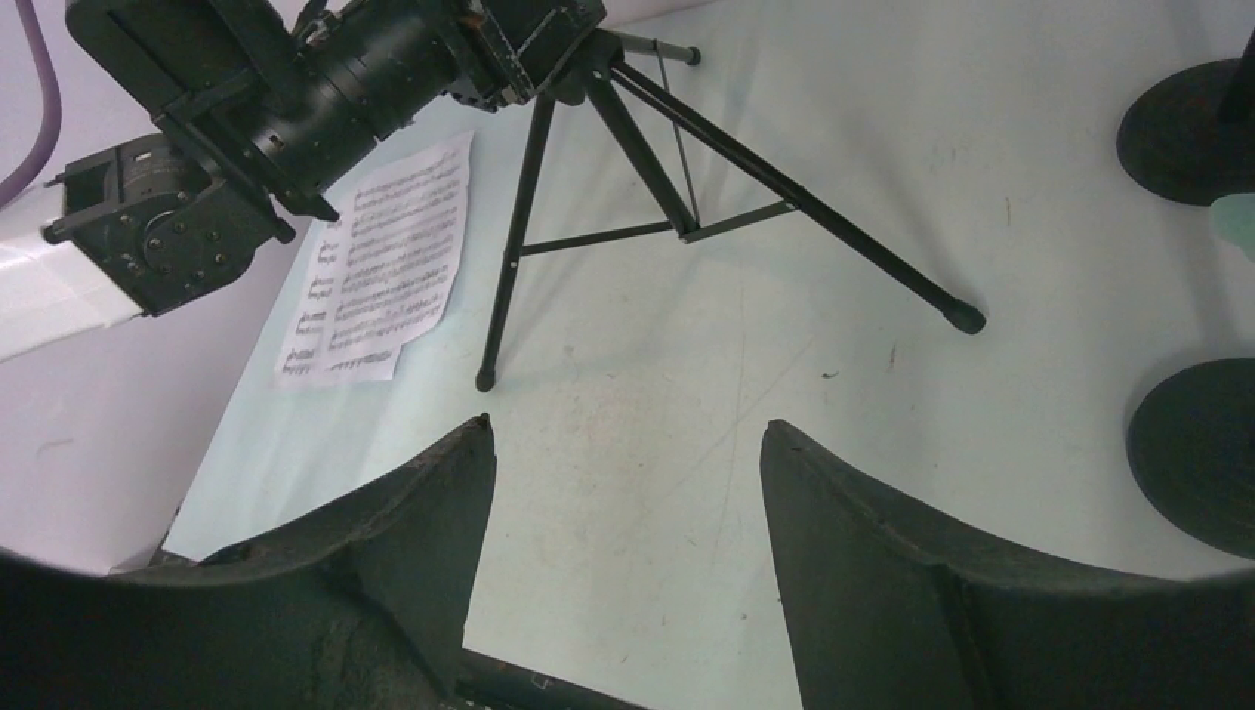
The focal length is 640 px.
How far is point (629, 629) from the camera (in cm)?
46.5
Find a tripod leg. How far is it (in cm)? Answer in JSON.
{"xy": [961, 314], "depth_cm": 43.4}
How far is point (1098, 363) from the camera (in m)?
0.402
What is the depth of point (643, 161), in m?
0.483
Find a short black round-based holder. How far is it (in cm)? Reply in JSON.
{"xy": [1192, 429], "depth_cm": 35.9}
